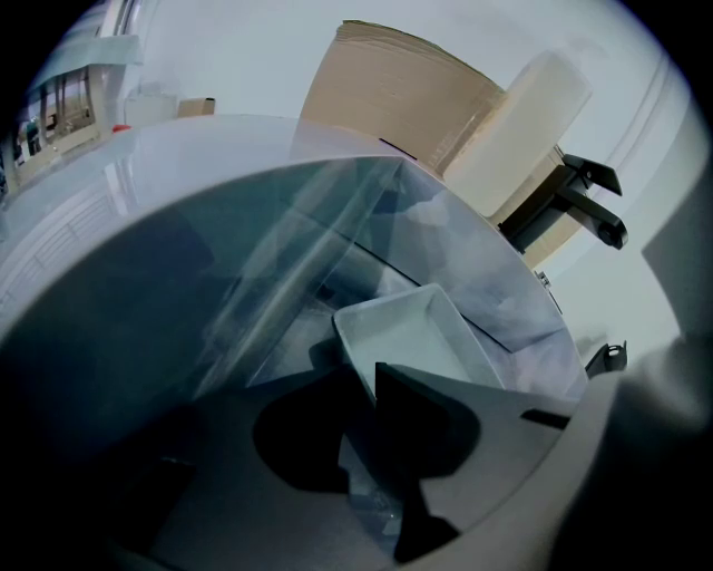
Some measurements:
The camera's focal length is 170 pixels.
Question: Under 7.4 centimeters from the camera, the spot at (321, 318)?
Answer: no

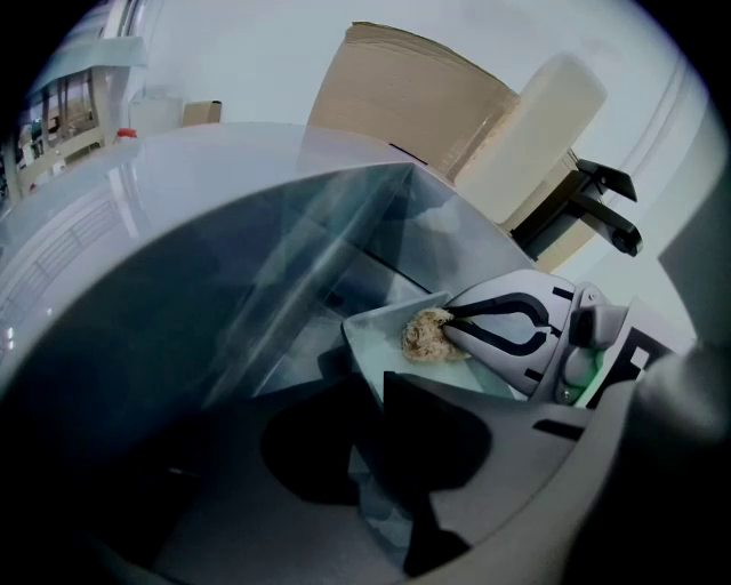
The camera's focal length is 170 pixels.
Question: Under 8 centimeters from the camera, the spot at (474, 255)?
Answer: no

